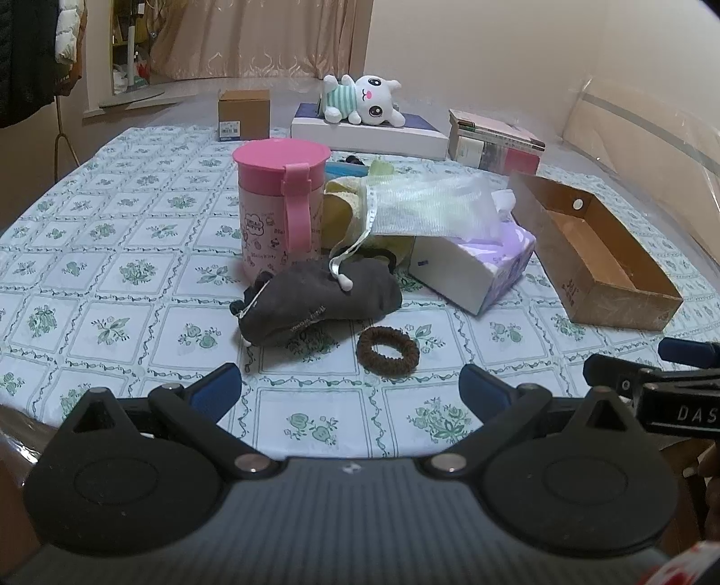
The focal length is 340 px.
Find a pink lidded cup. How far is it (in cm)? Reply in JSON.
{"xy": [281, 206], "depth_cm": 28.4}
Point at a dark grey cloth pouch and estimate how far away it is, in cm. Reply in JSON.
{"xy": [315, 301], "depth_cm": 25.8}
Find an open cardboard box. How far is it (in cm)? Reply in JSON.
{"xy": [603, 260], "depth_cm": 48.0}
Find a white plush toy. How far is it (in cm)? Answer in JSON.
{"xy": [365, 98], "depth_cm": 65.1}
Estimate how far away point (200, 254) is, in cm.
36.7
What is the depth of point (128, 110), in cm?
122.9
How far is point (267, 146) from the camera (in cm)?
30.6
